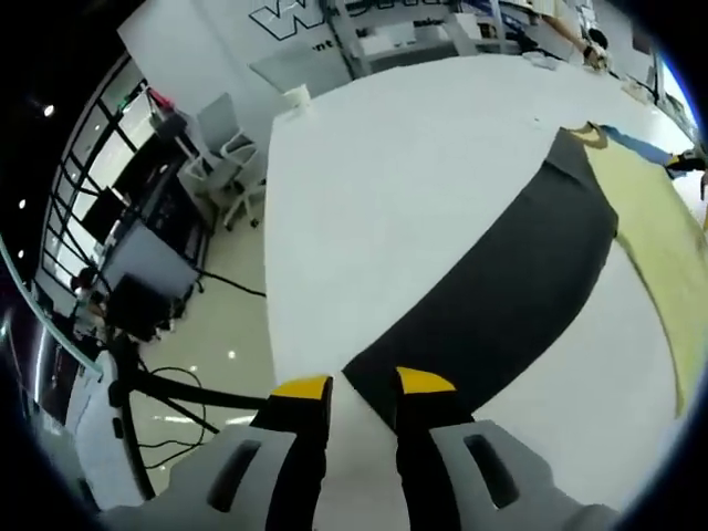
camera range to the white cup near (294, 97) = 506 millimeters
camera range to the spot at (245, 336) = 1188 millimeters
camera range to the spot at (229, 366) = 1107 millimeters
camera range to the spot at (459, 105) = 345 millimeters
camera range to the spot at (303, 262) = 253 millimeters
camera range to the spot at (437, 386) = 88 millimeters
